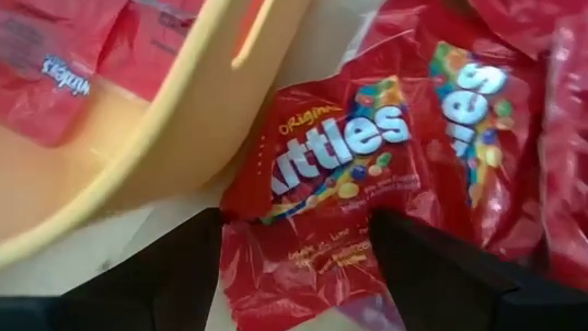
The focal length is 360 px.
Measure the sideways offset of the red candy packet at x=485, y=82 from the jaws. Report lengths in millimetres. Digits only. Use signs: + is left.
-51
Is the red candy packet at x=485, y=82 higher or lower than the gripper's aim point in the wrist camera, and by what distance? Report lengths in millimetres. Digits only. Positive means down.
-43
